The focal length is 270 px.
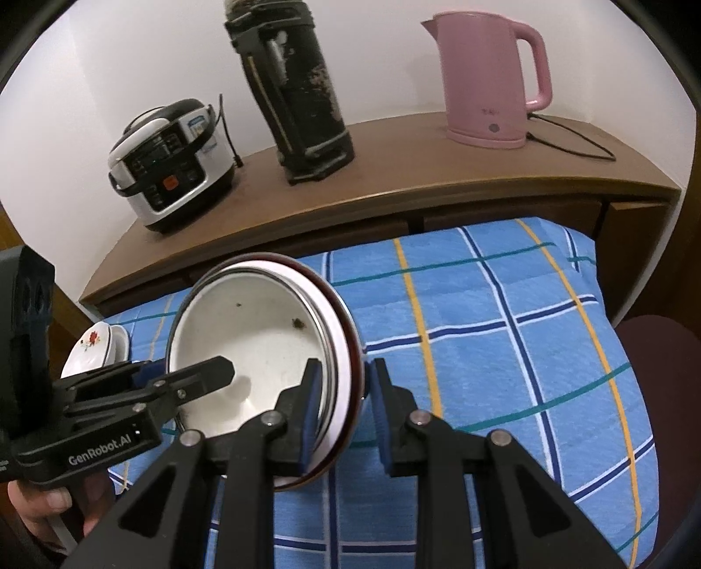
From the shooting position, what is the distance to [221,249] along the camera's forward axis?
334mm

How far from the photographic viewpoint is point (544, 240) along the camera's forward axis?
0.756 ft

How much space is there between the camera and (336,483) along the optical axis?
15.4 cm

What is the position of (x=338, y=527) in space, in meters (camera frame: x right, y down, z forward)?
(-0.002, 0.154, 0.132)

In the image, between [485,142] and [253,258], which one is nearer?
[253,258]

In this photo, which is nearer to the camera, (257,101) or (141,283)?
(257,101)

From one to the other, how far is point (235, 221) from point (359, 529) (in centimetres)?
37.0

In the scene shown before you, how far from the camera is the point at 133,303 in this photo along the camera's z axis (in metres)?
0.412

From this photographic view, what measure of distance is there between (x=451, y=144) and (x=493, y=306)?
293 mm

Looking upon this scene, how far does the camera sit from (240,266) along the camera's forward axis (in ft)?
0.424

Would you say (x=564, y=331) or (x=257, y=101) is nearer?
(x=564, y=331)

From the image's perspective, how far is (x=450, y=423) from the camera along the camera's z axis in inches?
6.38

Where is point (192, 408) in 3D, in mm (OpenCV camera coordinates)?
(-89, 65, 133)

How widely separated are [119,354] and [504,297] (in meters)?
0.492

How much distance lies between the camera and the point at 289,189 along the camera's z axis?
1.172ft

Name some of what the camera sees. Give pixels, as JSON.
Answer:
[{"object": "little flowered dish", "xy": [94, 348]}]

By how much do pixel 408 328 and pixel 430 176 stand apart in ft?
0.635

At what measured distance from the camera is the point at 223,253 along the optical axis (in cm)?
33.9
